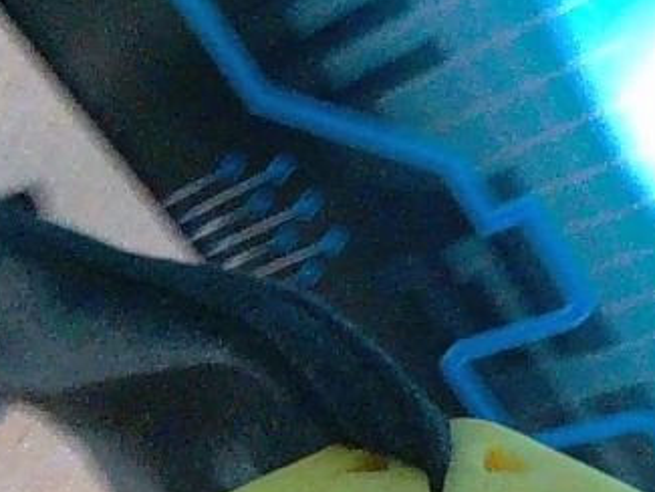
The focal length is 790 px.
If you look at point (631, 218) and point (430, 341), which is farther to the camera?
point (430, 341)

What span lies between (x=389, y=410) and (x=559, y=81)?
0.450 m

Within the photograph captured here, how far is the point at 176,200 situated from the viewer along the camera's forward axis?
0.677 m

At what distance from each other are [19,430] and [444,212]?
0.320 m

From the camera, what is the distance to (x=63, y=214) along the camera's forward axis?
611 millimetres

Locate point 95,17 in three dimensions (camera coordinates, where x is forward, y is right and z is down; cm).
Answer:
(60.0, -17.3, -17.2)

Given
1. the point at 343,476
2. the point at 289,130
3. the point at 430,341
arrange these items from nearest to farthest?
the point at 343,476 < the point at 289,130 < the point at 430,341

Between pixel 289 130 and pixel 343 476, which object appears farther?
pixel 289 130

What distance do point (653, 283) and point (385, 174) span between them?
0.700ft

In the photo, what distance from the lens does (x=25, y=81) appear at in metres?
0.620

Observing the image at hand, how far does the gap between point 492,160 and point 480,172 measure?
0.046ft

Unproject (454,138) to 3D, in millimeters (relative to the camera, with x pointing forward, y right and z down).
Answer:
(547, 90, -76)

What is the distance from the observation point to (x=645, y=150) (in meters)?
0.498

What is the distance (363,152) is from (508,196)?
0.367 feet

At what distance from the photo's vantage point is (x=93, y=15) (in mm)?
600

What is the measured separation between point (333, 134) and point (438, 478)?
51.6cm

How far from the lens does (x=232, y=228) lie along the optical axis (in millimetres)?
672

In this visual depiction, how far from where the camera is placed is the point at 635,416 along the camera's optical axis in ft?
2.079

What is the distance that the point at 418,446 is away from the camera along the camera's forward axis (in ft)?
0.271

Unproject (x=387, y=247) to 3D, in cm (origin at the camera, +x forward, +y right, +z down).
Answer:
(62.4, 4.9, 0.0)

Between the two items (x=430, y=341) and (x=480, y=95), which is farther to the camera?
(x=430, y=341)

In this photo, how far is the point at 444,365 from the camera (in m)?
0.676

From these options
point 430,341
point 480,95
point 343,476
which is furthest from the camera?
point 430,341
